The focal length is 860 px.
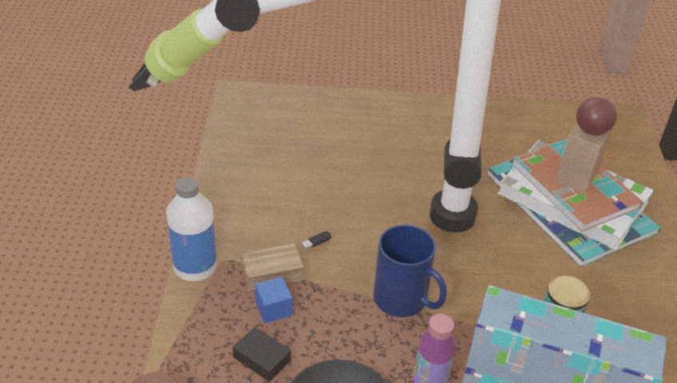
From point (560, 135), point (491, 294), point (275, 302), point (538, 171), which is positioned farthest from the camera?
point (560, 135)

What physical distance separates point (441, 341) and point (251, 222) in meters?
0.426

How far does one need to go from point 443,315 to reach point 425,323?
0.532ft

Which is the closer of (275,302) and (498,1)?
(498,1)

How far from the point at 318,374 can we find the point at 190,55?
46.5cm

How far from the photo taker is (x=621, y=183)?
1389mm

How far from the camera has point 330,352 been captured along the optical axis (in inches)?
46.37

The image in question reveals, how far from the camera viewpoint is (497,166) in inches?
57.96

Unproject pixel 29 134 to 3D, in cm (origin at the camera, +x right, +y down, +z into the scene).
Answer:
(-93.6, -17.3, 259.7)

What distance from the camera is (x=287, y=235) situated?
4.404ft

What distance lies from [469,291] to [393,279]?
0.496 feet

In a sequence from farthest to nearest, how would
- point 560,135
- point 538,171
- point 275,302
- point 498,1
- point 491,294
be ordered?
point 560,135 → point 538,171 → point 275,302 → point 498,1 → point 491,294

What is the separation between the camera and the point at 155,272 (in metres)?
2.204

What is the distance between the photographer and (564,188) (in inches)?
54.04

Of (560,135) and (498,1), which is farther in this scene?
(560,135)

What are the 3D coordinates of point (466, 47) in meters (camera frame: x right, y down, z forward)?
(0.173, -0.195, 1.157)

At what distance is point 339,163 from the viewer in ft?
4.853

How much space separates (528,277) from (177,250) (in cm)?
52.5

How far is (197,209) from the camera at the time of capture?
118.8 centimetres

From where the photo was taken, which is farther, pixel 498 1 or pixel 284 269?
pixel 284 269

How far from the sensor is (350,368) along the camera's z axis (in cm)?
113.3

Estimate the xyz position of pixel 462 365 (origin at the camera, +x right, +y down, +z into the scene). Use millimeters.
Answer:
(170, 238, 1172)

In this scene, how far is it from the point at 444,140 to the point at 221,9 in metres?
0.581
